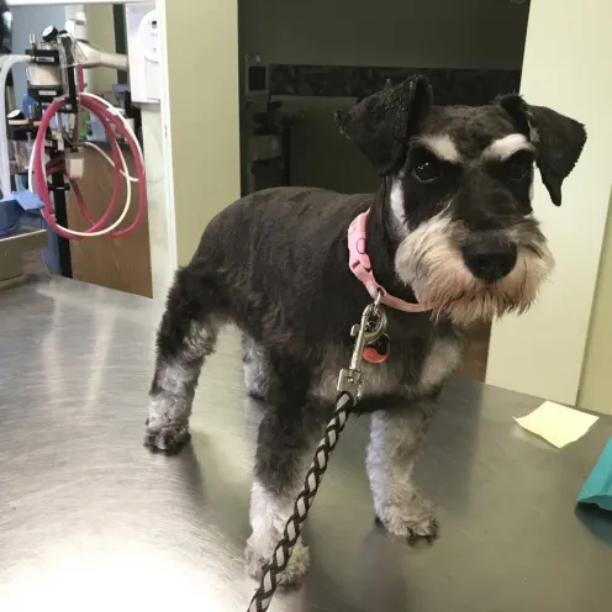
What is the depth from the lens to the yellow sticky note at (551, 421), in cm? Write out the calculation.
Edges: (514, 417), (580, 438)
Actual size across the line of sight ≈ 12.6 cm
Size in pixels = √((580 − 514)² + (438 − 417)²) = 69 px
Focal length ≈ 730 px
Distance = focal length × actual size ÷ size in pixels = 730 × 12.6 ÷ 69 = 133.3 cm
